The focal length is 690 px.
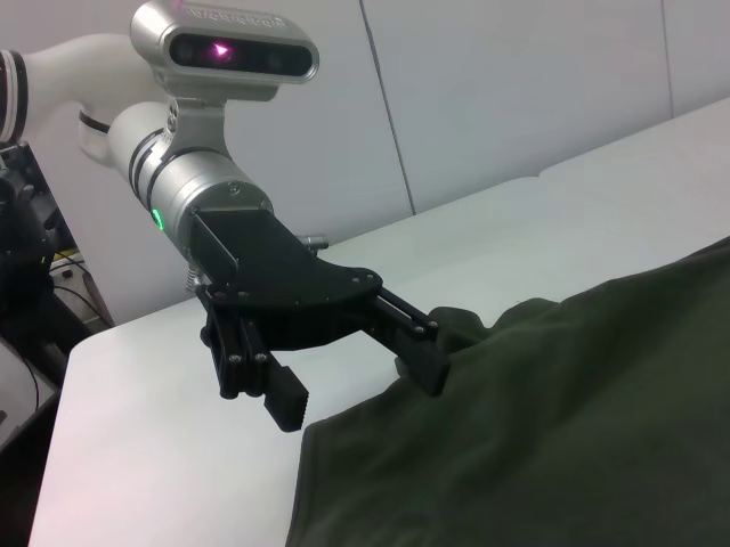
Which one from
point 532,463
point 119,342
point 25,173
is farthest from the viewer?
point 25,173

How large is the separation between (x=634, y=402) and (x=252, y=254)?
25.3cm

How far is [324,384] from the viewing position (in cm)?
56.5

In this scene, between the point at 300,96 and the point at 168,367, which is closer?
the point at 168,367

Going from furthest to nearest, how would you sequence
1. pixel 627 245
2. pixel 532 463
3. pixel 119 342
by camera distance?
pixel 119 342, pixel 627 245, pixel 532 463

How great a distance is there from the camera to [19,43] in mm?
700

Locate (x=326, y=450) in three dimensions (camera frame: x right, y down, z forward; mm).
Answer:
(-30, 118, 468)

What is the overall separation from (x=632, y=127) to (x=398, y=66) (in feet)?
1.125

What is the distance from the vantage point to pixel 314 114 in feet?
2.683

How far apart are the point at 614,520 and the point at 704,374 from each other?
0.133 metres

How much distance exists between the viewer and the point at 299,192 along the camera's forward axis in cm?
84.9

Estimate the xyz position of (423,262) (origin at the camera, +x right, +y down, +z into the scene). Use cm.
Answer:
(5.5, -1.4, 73.1)

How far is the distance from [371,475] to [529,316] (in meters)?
0.203

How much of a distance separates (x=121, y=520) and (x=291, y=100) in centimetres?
50.1

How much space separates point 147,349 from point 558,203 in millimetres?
473

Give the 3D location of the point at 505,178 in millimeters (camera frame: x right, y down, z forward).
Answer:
(178, -130, 919)

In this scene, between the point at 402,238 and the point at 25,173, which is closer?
the point at 402,238

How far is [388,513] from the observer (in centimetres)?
40.2

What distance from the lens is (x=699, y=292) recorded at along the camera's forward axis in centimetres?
52.3

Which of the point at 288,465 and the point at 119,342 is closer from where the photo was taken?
the point at 288,465

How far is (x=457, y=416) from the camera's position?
0.454 metres

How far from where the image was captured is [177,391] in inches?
24.47

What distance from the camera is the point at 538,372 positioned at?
0.470 m
